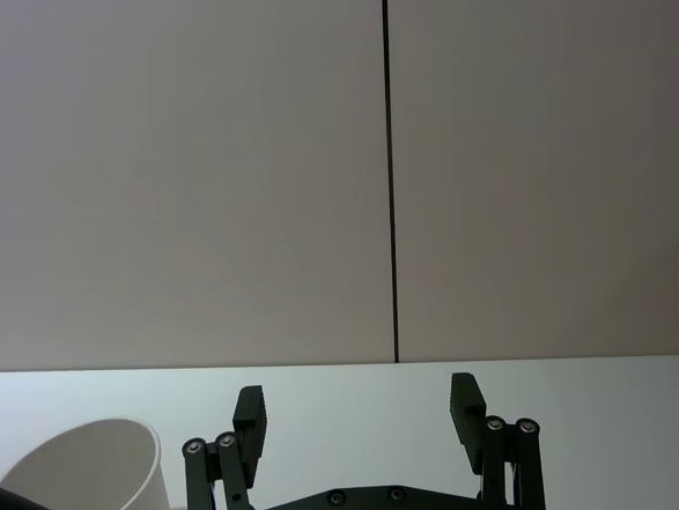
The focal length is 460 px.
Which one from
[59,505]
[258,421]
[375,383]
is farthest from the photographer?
[375,383]

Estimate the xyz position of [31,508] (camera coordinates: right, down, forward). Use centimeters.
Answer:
(-16.5, 13.6, 24.4)

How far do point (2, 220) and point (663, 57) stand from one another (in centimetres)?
61.5

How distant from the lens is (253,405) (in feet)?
0.535

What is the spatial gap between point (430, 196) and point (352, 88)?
0.119m

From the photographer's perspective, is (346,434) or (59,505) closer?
(59,505)

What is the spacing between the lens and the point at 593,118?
0.381 meters

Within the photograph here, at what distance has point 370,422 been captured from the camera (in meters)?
0.434

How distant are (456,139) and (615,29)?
0.144 metres

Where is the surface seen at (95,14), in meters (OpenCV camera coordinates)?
(-0.199, -0.197, 0.373)

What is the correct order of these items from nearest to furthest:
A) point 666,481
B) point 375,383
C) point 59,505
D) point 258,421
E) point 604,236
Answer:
point 258,421 < point 59,505 < point 666,481 < point 604,236 < point 375,383

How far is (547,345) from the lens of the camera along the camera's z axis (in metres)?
0.486

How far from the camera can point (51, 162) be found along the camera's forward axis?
42.9 centimetres

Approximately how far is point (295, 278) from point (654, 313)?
1.217 feet

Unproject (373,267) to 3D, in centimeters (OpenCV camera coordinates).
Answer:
(3.4, 1.3, 45.9)

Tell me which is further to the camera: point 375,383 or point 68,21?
point 375,383

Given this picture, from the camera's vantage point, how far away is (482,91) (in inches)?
14.94

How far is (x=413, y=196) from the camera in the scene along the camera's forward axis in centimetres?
42.3

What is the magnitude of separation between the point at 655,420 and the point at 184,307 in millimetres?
475

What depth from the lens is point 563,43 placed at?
1.175ft

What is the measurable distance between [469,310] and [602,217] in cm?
15.3

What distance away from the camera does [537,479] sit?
13.7 cm

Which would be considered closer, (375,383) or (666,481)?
(666,481)
